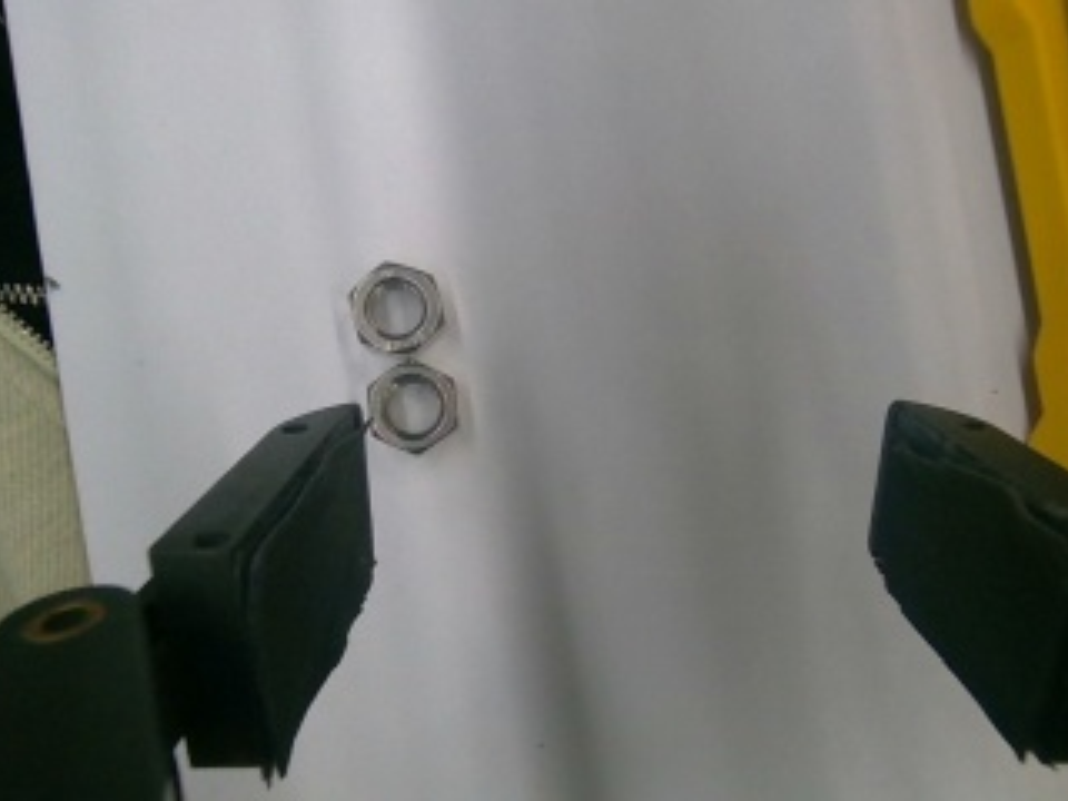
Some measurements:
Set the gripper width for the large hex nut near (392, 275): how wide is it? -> About 2.2 cm.
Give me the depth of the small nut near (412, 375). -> About 18.0 cm.
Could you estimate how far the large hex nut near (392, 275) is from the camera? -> About 17.8 cm.
